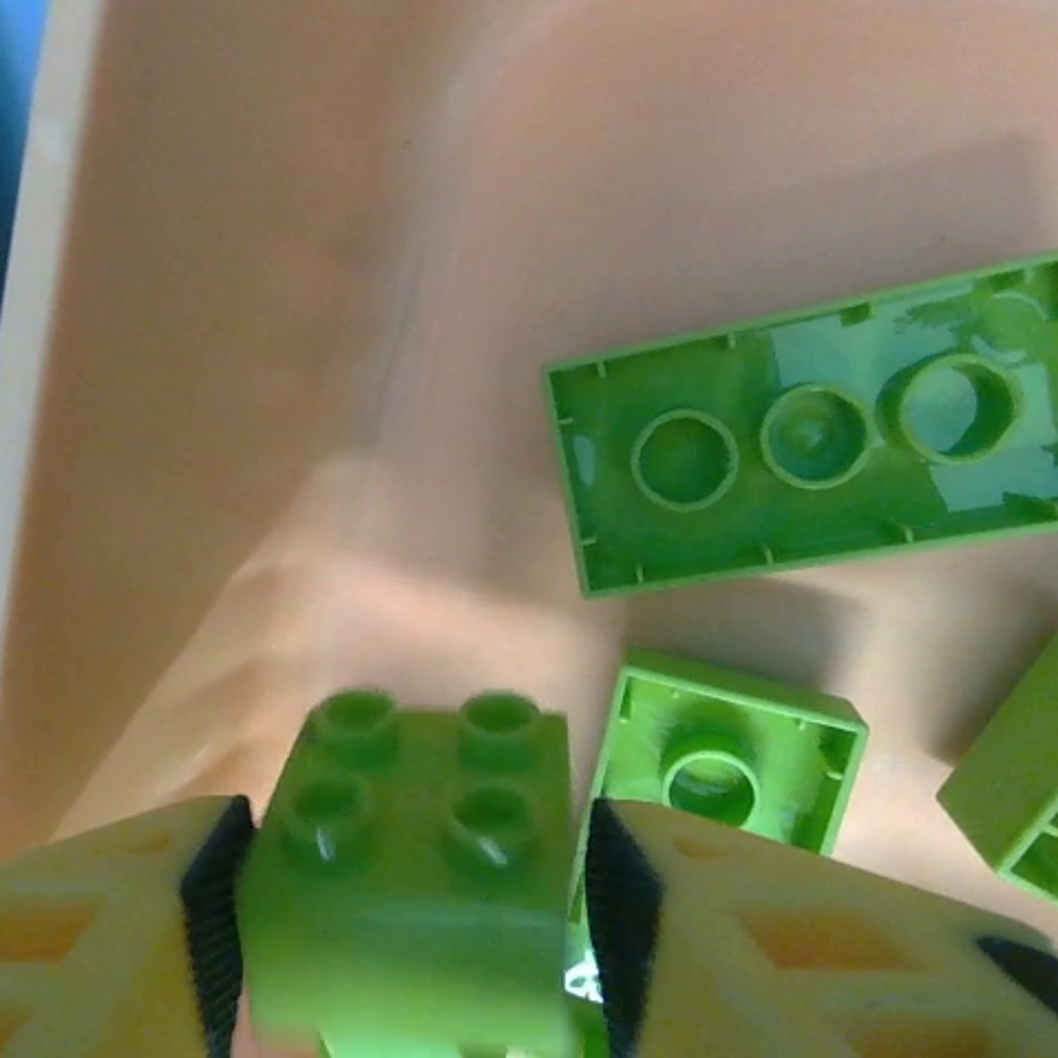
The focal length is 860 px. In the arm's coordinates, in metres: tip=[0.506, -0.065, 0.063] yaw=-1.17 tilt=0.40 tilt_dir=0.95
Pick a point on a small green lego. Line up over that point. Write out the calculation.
Small green lego: at (1030, 794)
Where the gripper would land: (420, 842)
Gap right in the image ≈ 0.069 m
Gap up in the image ≈ 0.001 m
Image right, in the arm's axes = (cos(yaw), sin(yaw)) = (cos(-1.17), sin(-1.17)) = (0.390, -0.921)
Image up, in the arm's axes = (-sin(yaw), cos(yaw)) = (0.921, 0.390)
Move = gap right × image right + gap up × image up = 0.069 × (0.390, -0.921) + 0.001 × (0.921, 0.390) = (0.028, -0.063) m
Goal = tip + move = (0.506, -0.065) + (0.028, -0.063) = (0.534, -0.128) m
Length of the move = √(0.028² + (-0.063)²) = 0.069 m
Lined up before the move (within 0.02 m)? 0.069 ≥ 0.02, so no
